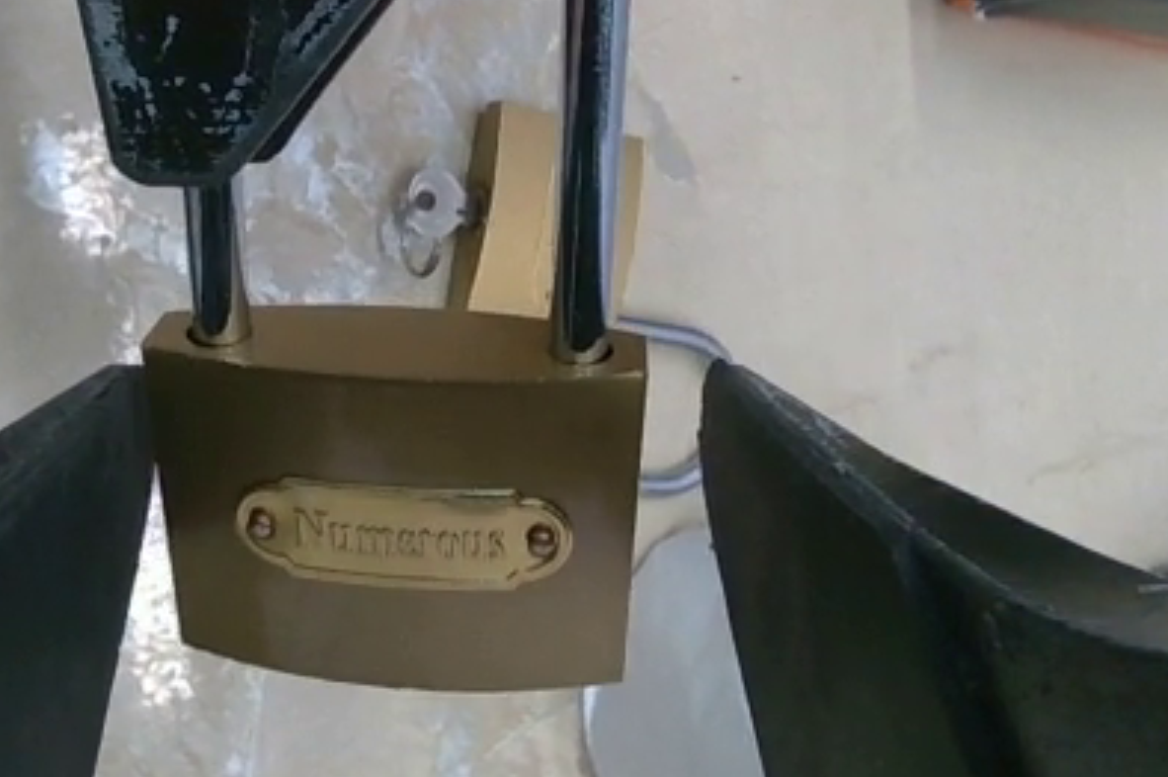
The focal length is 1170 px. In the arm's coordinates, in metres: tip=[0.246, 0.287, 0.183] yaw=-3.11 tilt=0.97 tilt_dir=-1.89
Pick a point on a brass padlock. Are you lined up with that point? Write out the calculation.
Brass padlock: at (398, 529)
Going straight down, the gripper lands at: (424, 389)
Offset right in the image ≈ -0.010 m
Offset up in the image ≈ -0.014 m
Image right, in the arm's axes = (cos(yaw), sin(yaw)) = (cos(-3.11), sin(-3.11)) = (-1.000, -0.032)
Image up, in the arm's axes = (-sin(yaw), cos(yaw)) = (0.032, -1.000)
Move = offset right × image right + offset up × image up = -0.010 × (-1.000, -0.032) + (-0.014) × (0.032, -1.000) = (0.010, 0.014) m
Goal = tip + move = (0.246, 0.287) + (0.010, 0.014) = (0.256, 0.301) m
Length of the move = √(0.010² + 0.014²) = 0.017 m
Lined up (within 0.02 m)? 0.017 < 0.02, so yes
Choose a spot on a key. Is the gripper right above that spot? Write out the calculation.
Key: at (428, 209)
Going straight down, the gripper lands at: (424, 389)
Offset right in the image ≈ 0.080 m
Offset up in the image ≈ 0.030 m
Image right, in the arm's axes = (cos(yaw), sin(yaw)) = (cos(-3.11), sin(-3.11)) = (-1.000, -0.032)
Image up, in the arm's axes = (-sin(yaw), cos(yaw)) = (0.032, -1.000)
Move = offset right × image right + offset up × image up = 0.080 × (-1.000, -0.032) + 0.030 × (0.032, -1.000) = (-0.079, -0.033) m
Goal = tip + move = (0.246, 0.287) + (-0.079, -0.033) = (0.167, 0.254) m
Length of the move = √((-0.079)² + (-0.033)²) = 0.086 m
Lined up (within 0.02 m)? 0.086 ≥ 0.02, so no
